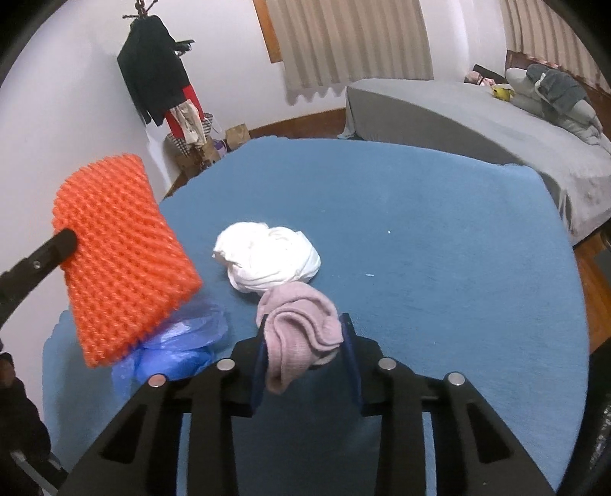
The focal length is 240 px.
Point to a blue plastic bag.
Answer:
(180,343)

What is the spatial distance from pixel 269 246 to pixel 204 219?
0.528ft

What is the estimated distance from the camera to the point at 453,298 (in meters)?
0.132

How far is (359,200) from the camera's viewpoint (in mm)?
225

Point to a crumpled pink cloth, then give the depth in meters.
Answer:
(298, 328), 0.103 meters

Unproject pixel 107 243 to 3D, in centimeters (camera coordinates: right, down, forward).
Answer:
(-12.3, -1.0, 10.5)

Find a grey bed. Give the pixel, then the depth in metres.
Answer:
(477, 126), 0.509 metres

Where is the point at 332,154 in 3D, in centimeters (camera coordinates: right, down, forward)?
(3.8, -15.2, 31.3)

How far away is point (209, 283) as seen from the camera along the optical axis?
19.6cm

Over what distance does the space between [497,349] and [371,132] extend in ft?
5.243

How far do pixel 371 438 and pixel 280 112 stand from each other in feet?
7.943

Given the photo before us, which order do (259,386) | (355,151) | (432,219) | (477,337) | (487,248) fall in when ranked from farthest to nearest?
(355,151)
(432,219)
(487,248)
(477,337)
(259,386)

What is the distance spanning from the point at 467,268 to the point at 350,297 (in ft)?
0.304

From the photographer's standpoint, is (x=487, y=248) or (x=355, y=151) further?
(x=355, y=151)

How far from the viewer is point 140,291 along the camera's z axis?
4.12 inches

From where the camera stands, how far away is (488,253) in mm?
146

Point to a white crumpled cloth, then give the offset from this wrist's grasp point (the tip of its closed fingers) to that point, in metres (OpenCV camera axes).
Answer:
(267,256), offset (-0.027, -0.039, 0.027)

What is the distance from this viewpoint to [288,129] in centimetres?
205.6

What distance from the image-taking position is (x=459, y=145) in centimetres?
61.2

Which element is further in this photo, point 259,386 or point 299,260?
point 299,260

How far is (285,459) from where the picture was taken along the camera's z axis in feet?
0.302
